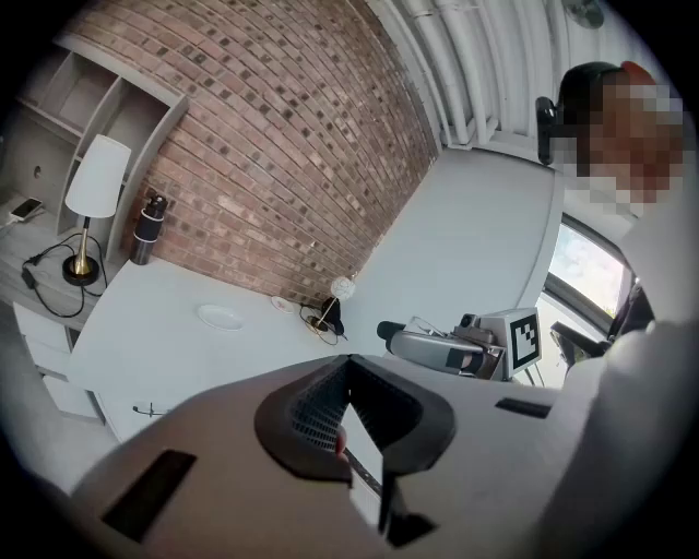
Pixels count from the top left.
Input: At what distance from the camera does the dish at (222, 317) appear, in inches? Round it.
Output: The range from the camera to the dish at (222, 317) is 20 in.
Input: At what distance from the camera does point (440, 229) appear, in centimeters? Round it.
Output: From the lens, point (440, 229) is about 112 cm away.
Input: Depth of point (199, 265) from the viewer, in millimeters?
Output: From where the picture was taken, point (199, 265) is about 604 mm away.
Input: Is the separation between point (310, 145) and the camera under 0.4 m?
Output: no
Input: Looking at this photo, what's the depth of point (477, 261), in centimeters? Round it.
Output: Measured from the camera, point (477, 261) is 93 cm away.
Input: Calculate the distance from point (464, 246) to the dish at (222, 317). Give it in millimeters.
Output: Point (464, 246) and the dish at (222, 317) are 1415 mm apart.
